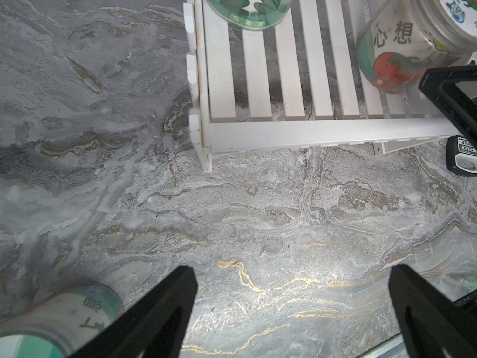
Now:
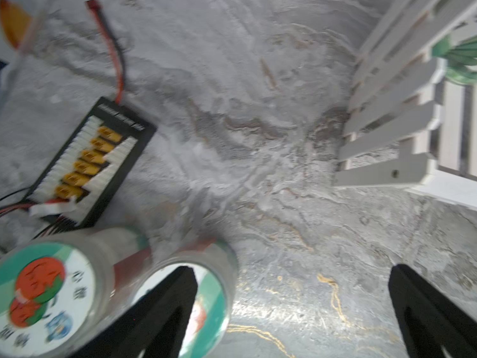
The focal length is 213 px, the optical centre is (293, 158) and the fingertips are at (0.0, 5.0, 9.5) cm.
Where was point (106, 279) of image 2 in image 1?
out of view
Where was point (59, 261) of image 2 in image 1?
out of view
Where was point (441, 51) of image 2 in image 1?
out of view
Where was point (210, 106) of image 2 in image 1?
[14, 138]
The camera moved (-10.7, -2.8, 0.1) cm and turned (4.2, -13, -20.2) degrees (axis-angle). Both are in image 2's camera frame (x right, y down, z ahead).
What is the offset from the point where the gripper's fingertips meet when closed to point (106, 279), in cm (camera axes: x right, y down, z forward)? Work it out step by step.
In image 1: out of view, so can't triangulate
Depth by eye ~ 17.4 cm
Right of the camera ~ -15.2 cm
Down from the camera ~ 9.3 cm
From the fingertips = (right, down, depth) - fingertips = (-15.2, 9.3, 17.4) - (0.0, 5.0, 9.5) = (-15.2, 4.3, 7.9) cm
Would closing now pinch that exact spot? no
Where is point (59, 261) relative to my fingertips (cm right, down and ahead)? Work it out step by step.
In image 1: out of view, so can't triangulate
Depth by eye ~ 16.6 cm
Right of the camera ~ -18.2 cm
Down from the camera ~ 7.6 cm
From the fingertips = (right, down, depth) - fingertips = (-18.2, 7.6, 16.6) - (0.0, 5.0, 9.5) = (-18.2, 2.6, 7.1) cm
Would closing now pinch that exact spot? no
